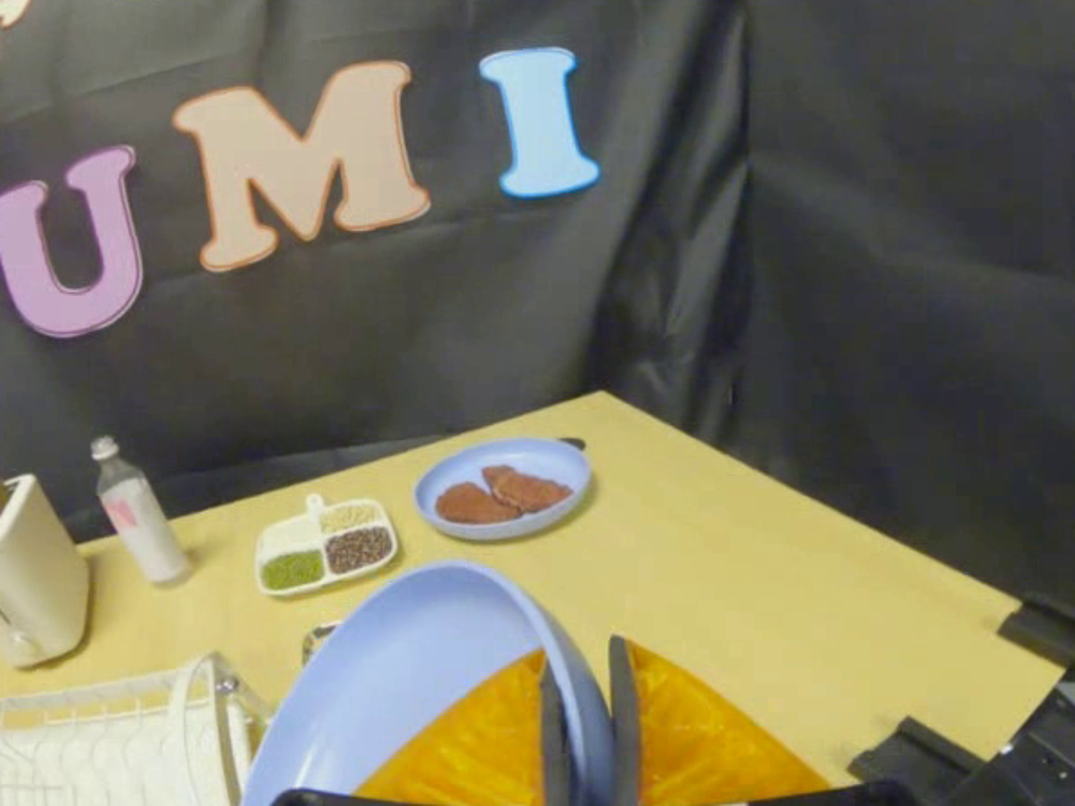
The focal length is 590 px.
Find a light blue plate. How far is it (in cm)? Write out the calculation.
Pixel: (545, 460)
Opposite edges: (415, 504), (590, 475)
Apparent size = √((590 - 415)² + (504 - 475)²) = 177 px
Physical size ≈ 20.7 cm
Distance from the camera = focal length · physical size / apparent size = 590 · 20.7 / 177 = 69.0 cm
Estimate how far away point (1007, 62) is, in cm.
53.5
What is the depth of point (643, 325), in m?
1.079
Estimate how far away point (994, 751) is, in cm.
27.7
